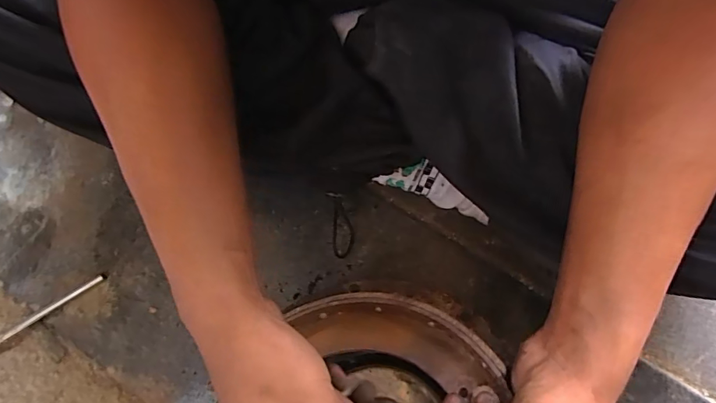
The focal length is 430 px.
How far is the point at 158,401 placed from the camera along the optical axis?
433 mm

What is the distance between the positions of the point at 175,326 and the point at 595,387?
37.6cm

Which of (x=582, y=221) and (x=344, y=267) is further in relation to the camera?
(x=344, y=267)

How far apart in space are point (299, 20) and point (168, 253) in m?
0.214

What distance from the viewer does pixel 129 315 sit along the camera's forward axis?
0.451 metres

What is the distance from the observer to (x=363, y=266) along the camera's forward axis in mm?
443

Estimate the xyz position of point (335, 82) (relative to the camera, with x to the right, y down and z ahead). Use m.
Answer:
(-0.017, -0.096, 0.347)

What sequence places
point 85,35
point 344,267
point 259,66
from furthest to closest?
point 344,267 > point 259,66 > point 85,35

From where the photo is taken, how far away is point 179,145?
25.2cm

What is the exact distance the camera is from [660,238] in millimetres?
226

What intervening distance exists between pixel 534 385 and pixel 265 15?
32.2 cm

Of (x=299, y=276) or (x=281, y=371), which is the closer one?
(x=281, y=371)

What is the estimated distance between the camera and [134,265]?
457mm

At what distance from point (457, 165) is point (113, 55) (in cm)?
23.8

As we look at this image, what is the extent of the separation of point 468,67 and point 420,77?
0.136ft

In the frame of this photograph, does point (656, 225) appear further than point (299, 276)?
No

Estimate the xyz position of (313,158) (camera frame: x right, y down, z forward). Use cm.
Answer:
(-3.5, -3.5, 35.1)

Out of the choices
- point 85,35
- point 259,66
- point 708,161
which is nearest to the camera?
point 708,161

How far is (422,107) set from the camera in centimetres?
33.4

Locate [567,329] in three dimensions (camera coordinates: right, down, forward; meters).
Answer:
(0.120, 0.073, 0.244)

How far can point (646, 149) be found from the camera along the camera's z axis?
0.226 meters

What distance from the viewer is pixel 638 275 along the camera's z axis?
22.4 cm

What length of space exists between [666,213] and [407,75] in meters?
0.197
